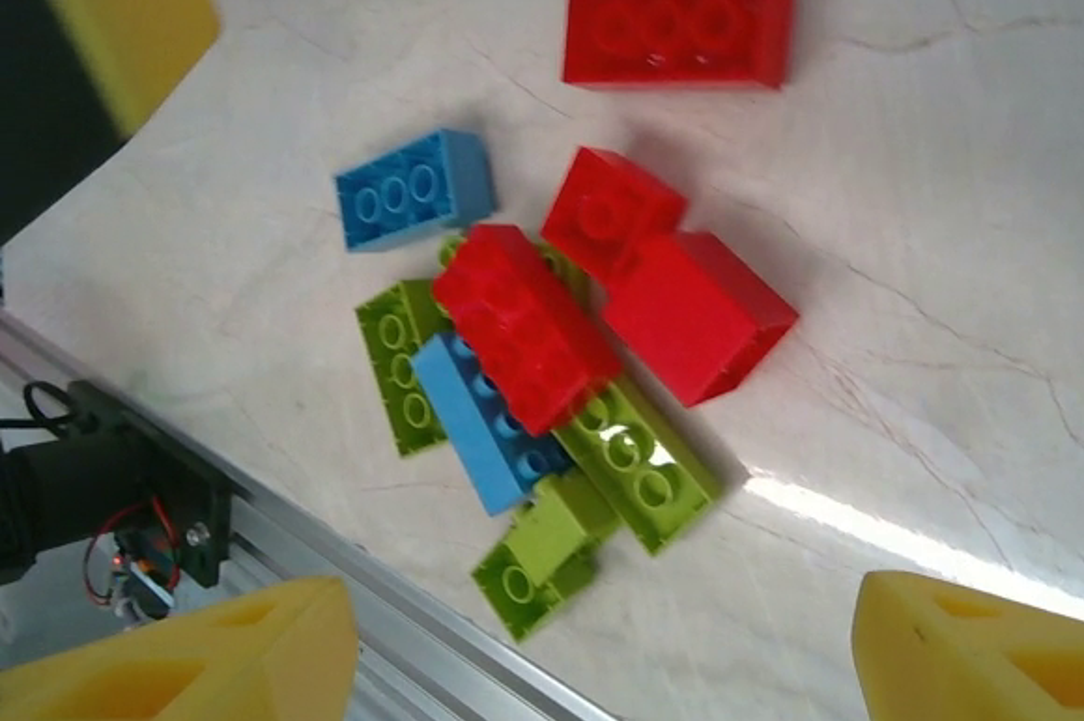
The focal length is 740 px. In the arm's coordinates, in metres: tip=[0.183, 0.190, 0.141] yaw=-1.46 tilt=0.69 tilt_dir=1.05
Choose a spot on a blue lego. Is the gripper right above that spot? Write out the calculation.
Blue lego: at (425, 187)
Going straight down, the gripper lands at: (869, 428)
Error right in the picture ≈ -0.155 m
Error up in the picture ≈ 0.078 m
Picture right, in the arm's axes = (cos(yaw), sin(yaw)) = (cos(-1.46), sin(-1.46)) = (0.111, -0.994)
Picture up, in the arm's axes = (-sin(yaw), cos(yaw)) = (0.994, 0.111)
Move = error right × picture right + error up × picture up = -0.155 × (0.111, -0.994) + 0.078 × (0.994, 0.111) = (0.060, 0.163) m
Goal = tip + move = (0.183, 0.190) + (0.060, 0.163) = (0.243, 0.353) m
Length of the move = √(0.060² + 0.163²) = 0.174 m
Lined up (within 0.02 m)? 0.174 ≥ 0.02, so no
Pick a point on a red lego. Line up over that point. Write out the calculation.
Red lego: at (692, 309)
Going straight down, the gripper lands at: (869, 428)
Error right in the picture ≈ -0.038 m
Error up in the picture ≈ 0.034 m
Picture right, in the arm's axes = (cos(yaw), sin(yaw)) = (cos(-1.46), sin(-1.46)) = (0.111, -0.994)
Picture up, in the arm's axes = (-sin(yaw), cos(yaw)) = (0.994, 0.111)
Move = error right × picture right + error up × picture up = -0.038 × (0.111, -0.994) + 0.034 × (0.994, 0.111) = (0.030, 0.042) m
Goal = tip + move = (0.183, 0.190) + (0.030, 0.042) = (0.213, 0.232) m
Length of the move = √(0.030² + 0.042²) = 0.052 m
Lined up before moving (within 0.02 m)? 0.052 ≥ 0.02, so no
